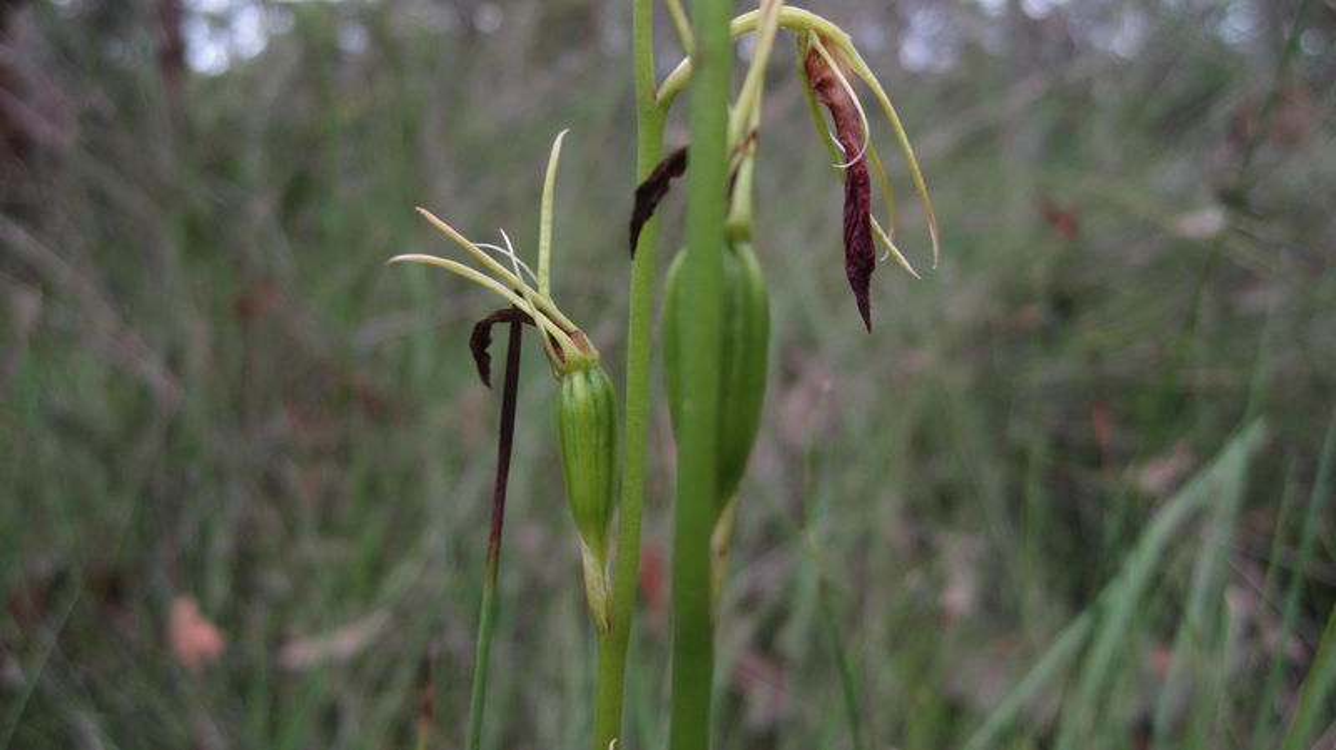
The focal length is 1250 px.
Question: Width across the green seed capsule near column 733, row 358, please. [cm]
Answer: 1.0 cm.

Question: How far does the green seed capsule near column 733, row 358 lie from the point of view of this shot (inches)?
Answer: 4.9 in.

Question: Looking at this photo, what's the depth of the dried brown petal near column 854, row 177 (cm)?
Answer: 14.0 cm.

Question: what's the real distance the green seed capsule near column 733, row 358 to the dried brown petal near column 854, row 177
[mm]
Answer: 30 mm.

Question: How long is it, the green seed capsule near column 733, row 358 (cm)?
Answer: 2.7 cm.

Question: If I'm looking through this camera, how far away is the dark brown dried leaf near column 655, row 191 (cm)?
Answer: 13.4 cm.

